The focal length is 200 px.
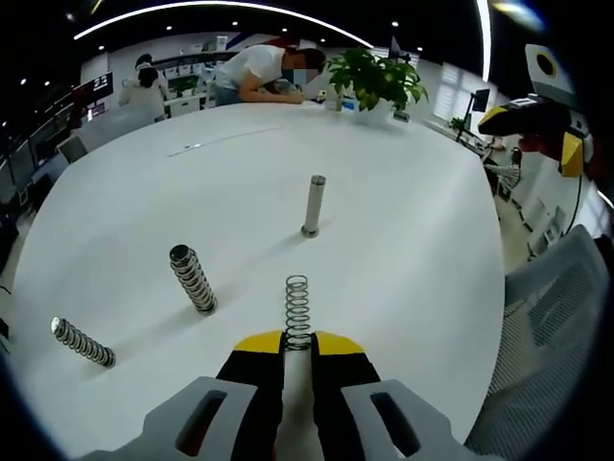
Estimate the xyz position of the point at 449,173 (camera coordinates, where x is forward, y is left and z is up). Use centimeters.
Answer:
(42.1, -39.6, 17.9)

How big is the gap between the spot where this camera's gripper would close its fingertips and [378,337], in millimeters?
51

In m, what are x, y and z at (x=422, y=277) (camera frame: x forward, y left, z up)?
(0.166, -0.113, -0.035)

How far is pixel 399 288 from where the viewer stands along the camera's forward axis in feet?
0.508

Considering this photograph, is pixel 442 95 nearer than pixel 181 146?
No

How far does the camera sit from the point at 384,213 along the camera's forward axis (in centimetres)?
23.1

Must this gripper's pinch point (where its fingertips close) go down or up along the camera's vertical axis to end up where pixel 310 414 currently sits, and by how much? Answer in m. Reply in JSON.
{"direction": "down", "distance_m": 0.042}

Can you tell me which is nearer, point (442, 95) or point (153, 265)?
point (153, 265)

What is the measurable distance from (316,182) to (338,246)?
0.207ft

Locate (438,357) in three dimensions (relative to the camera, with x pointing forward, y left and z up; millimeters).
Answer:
(109, -104, -90)

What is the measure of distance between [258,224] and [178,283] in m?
0.094

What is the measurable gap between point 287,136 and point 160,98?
7.235ft

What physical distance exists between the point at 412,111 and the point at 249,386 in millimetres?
5920

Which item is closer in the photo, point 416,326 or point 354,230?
point 416,326

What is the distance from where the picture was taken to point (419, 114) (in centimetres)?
386.8

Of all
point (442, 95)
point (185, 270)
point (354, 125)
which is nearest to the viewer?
point (185, 270)

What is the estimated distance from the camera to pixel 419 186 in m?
0.308

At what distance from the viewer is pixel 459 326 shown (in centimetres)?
12.8

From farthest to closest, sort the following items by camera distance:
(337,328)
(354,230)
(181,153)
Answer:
(181,153), (354,230), (337,328)

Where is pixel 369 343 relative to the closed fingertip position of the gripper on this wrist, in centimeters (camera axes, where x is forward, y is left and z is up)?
(0.5, -4.2, -1.2)

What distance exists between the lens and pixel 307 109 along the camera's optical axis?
0.783 metres

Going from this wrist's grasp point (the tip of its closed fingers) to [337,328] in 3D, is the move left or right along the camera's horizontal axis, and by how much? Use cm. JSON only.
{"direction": "right", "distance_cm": 2.0}

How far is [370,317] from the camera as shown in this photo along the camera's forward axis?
0.135m

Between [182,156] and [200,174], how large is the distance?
0.373 feet

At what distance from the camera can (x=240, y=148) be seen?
13.47 inches

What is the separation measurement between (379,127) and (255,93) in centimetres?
69.8

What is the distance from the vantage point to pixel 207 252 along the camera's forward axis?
0.162 m
